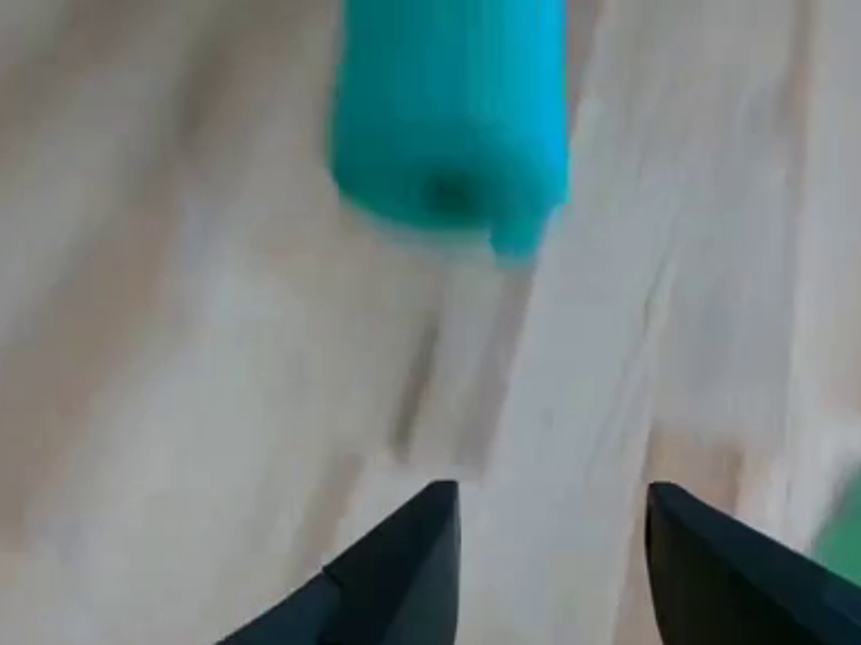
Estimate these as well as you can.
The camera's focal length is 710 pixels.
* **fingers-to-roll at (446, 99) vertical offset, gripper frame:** up 6.0 cm
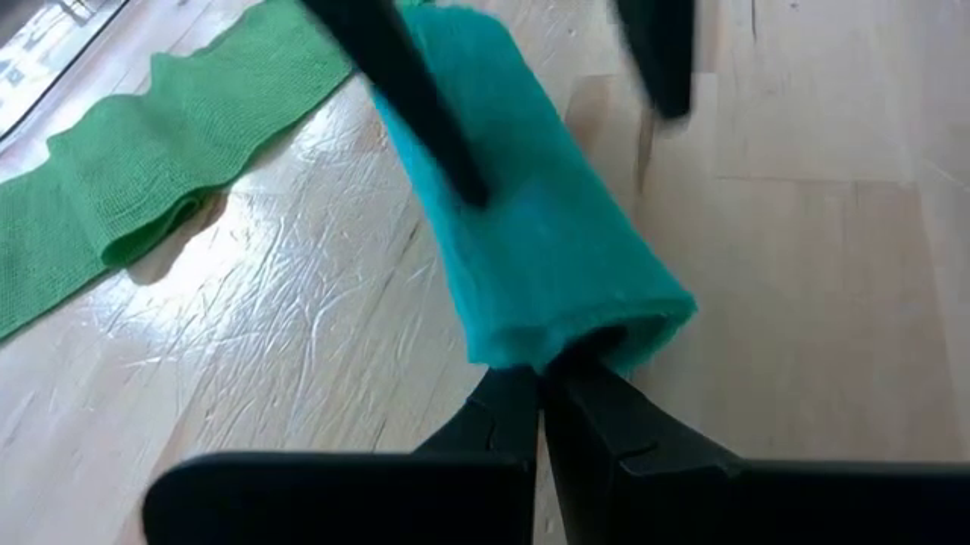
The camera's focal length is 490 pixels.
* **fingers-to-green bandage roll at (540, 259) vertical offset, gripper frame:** up 2.7 cm
